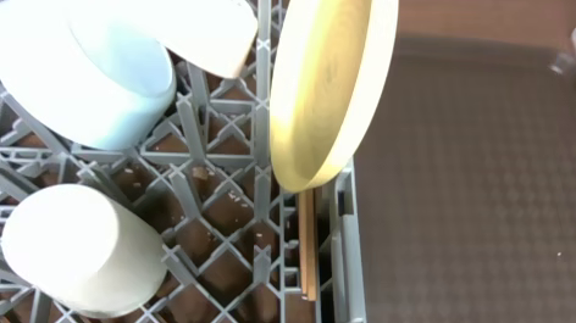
The span of the white cup near <82, 248> along its longest direction is 100 mm.
The white cup near <82, 248> is roughly 62 mm across.
